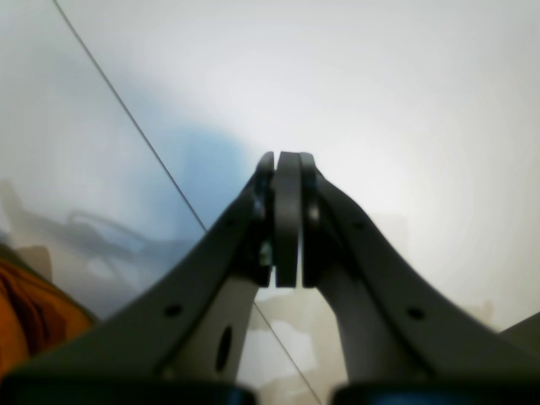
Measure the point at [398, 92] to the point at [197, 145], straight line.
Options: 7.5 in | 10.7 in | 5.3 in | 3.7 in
5.3 in
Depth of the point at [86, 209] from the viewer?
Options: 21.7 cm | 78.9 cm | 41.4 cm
21.7 cm
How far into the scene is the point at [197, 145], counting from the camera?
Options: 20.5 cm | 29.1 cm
20.5 cm
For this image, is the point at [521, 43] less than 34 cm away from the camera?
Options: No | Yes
Yes
